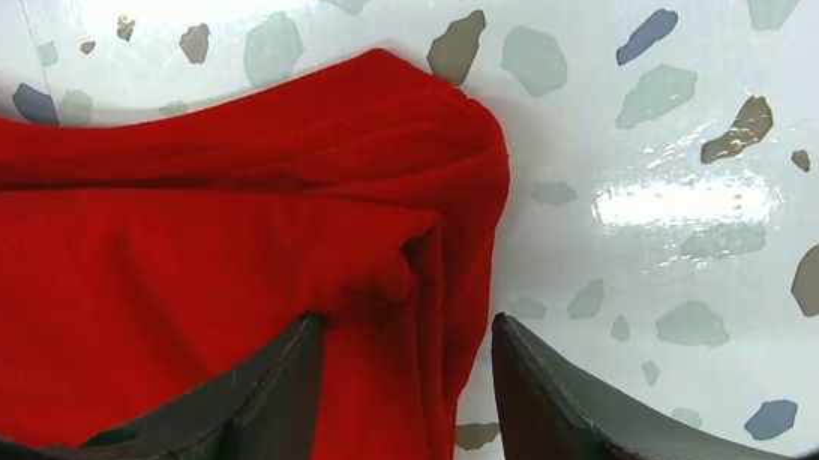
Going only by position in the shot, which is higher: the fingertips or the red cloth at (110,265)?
The red cloth at (110,265).

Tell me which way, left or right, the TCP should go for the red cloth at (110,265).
Left.

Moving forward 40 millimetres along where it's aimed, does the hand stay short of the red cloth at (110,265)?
Nope.

